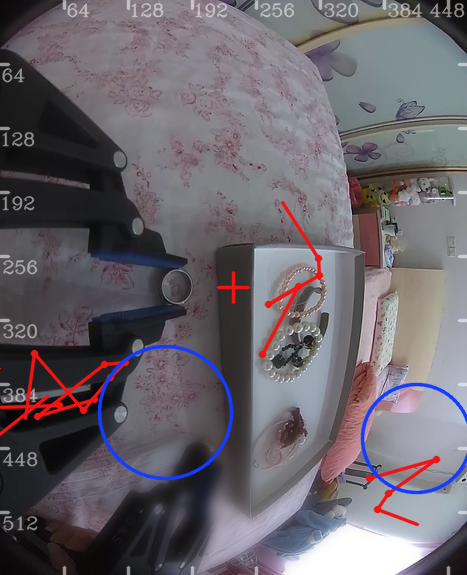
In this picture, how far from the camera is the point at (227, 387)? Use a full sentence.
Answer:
The range from the camera to the point at (227, 387) is 15.3 centimeters.
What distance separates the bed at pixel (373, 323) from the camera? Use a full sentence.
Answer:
The depth of the bed at pixel (373, 323) is 134.5 centimeters.
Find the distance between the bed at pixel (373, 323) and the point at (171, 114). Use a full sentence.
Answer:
The actual distance between the bed at pixel (373, 323) and the point at (171, 114) is close to 166.7 centimeters.
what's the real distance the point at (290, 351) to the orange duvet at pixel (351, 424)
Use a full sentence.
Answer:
The straight-line distance between the point at (290, 351) and the orange duvet at pixel (351, 424) is 112.2 centimeters.
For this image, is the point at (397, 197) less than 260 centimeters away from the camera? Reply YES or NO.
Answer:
YES
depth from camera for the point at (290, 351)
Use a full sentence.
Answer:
The distance between the camera and the point at (290, 351) comes out to 20.2 centimeters.
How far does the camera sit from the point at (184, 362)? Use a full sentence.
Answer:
Looking through the camera, the point at (184, 362) is about 13.8 centimeters away.
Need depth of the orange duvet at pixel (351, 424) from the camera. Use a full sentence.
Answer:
From the viewpoint of this photo, the orange duvet at pixel (351, 424) is 88.4 centimeters away.
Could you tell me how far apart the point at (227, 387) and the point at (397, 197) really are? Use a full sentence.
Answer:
A string stretched from the point at (227, 387) to the point at (397, 197) would measure 201.4 centimeters.
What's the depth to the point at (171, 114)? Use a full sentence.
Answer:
The estimated depth of the point at (171, 114) from the camera is 11.2 centimeters.
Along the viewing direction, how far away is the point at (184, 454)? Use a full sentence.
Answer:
Seen from the camera, the point at (184, 454) lies at a depth of 12.3 centimeters.
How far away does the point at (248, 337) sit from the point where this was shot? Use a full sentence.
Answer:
The picture puts the point at (248, 337) at a depth of 12.6 centimeters.
